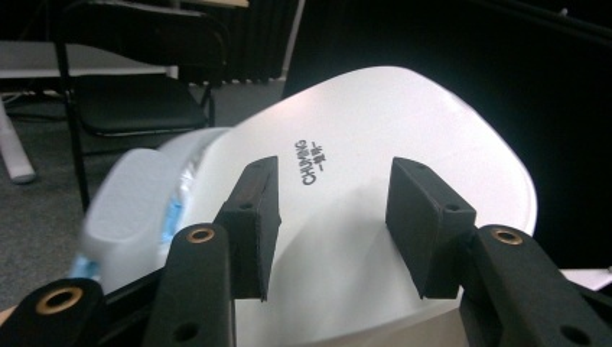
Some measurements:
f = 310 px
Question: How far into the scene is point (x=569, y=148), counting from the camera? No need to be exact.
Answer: 98 centimetres

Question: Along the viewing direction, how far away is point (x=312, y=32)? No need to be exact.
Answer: 131 centimetres

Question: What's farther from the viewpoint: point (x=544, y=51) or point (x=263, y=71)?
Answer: point (x=263, y=71)

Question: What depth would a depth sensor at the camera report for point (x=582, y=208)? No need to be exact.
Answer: 101 centimetres

